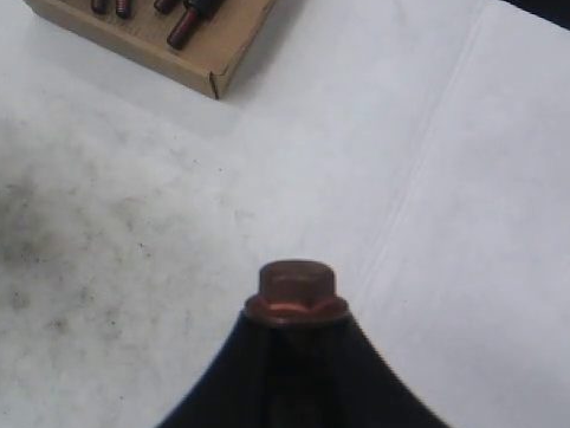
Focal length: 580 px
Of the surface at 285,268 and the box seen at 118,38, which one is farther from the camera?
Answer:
the box seen at 118,38
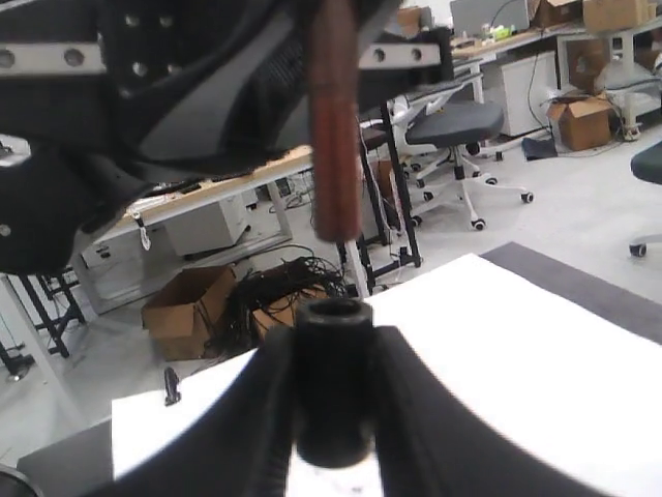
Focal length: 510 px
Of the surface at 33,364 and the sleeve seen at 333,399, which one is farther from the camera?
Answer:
the surface at 33,364
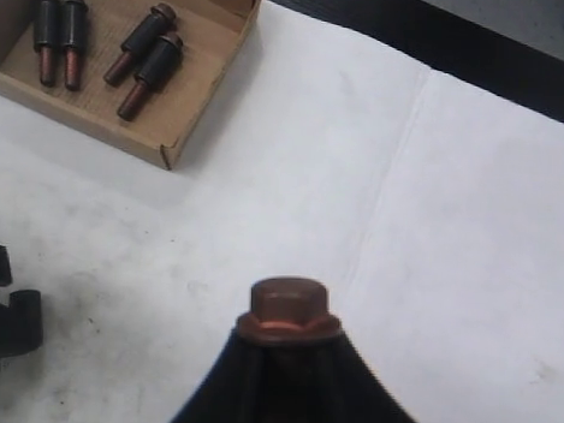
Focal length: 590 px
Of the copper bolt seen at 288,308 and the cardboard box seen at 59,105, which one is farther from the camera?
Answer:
the cardboard box
